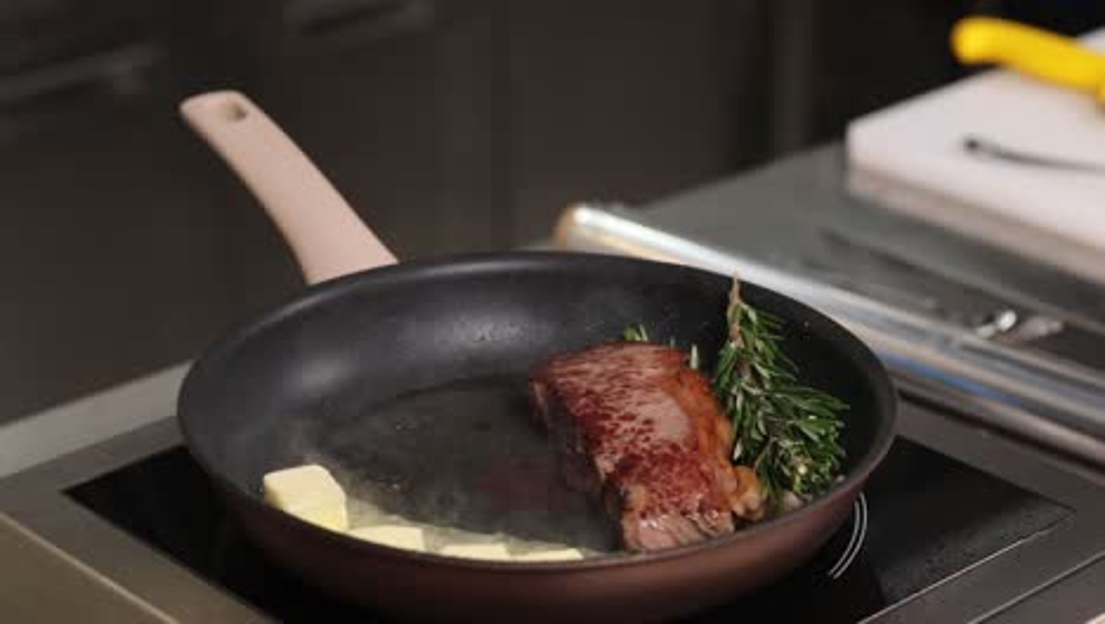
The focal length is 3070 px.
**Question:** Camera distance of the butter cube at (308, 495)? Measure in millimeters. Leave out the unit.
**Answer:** 1186

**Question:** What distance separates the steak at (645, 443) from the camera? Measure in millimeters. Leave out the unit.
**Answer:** 1186

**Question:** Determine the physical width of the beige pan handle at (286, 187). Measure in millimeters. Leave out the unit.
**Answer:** 29

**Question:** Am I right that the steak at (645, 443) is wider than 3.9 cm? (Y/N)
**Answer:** Y

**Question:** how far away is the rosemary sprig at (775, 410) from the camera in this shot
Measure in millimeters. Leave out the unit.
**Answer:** 1220

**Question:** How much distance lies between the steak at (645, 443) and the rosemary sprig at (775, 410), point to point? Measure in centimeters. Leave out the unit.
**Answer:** 6.4

